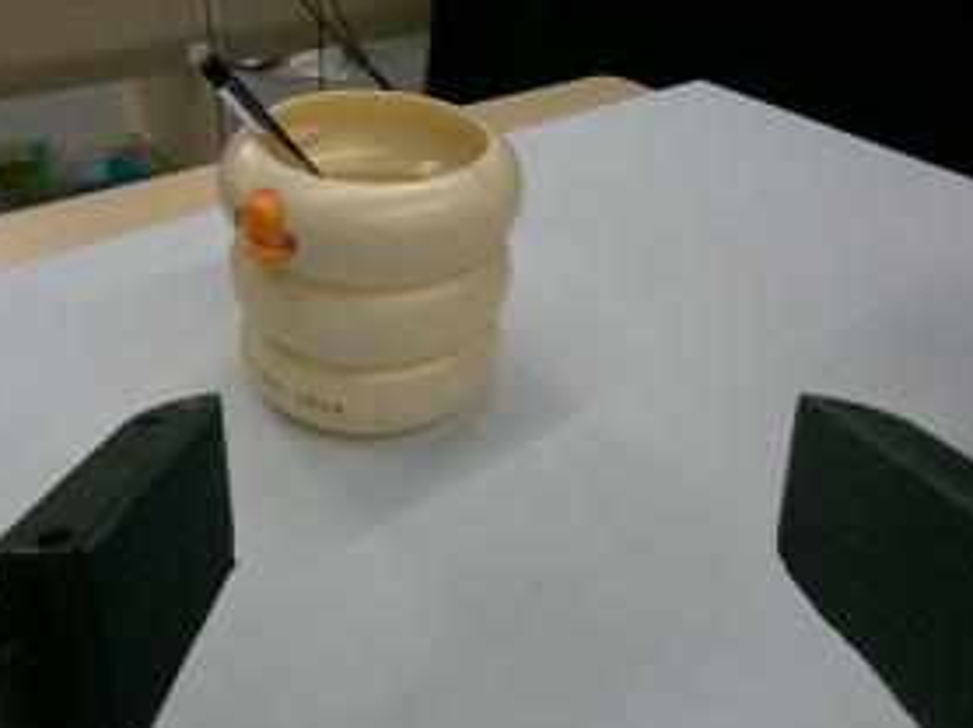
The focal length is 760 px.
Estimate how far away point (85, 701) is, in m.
0.068
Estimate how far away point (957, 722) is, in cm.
7.1
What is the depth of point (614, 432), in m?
0.294
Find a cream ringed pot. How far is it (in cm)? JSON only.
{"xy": [372, 260], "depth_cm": 22.7}
